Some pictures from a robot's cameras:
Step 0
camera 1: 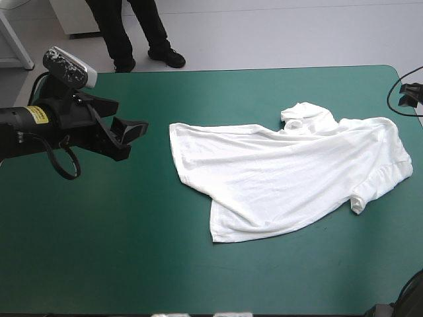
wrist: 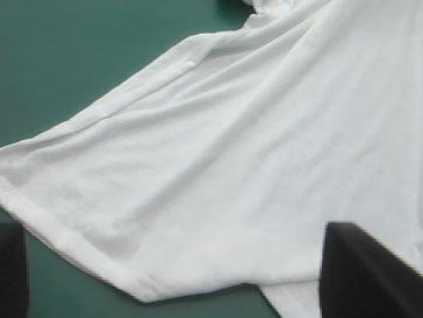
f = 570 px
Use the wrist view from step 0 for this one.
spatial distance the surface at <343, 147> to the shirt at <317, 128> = 3.0 centimeters
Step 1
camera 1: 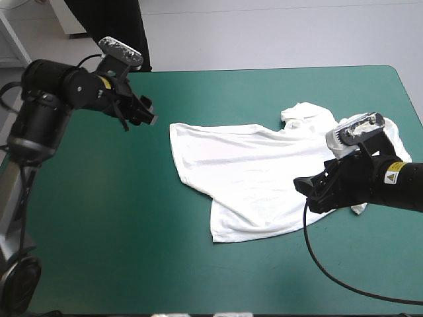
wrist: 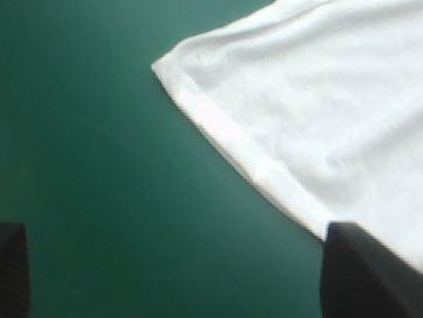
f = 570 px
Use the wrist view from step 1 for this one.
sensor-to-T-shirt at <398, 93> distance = 39.3 centimeters
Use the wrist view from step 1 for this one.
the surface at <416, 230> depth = 37.9 centimeters
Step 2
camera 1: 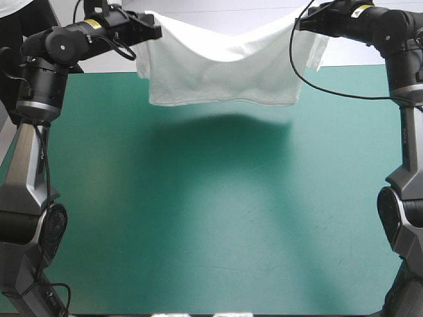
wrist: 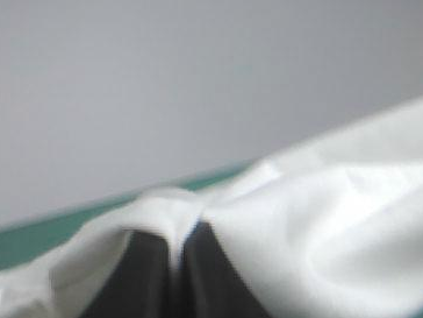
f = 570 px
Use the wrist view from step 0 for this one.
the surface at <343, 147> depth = 56.2 centimeters
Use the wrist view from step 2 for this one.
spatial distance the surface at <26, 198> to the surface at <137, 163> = 13.9 centimeters
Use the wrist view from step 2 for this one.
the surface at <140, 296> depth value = 8.7 centimeters
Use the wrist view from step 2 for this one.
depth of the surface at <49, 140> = 67.5 centimeters
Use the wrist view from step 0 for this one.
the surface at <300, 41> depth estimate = 61.3 centimeters
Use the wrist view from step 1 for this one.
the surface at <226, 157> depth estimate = 40.2 centimeters
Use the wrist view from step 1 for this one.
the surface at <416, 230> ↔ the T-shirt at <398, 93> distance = 8.9 centimeters
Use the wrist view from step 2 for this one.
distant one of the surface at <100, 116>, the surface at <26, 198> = the surface at <100, 116>
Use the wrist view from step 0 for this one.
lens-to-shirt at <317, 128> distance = 57.0 centimeters
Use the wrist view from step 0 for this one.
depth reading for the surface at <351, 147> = 56.3 centimeters
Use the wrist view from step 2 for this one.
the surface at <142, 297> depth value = 8.7 centimeters
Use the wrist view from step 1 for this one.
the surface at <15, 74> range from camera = 43.2 centimeters
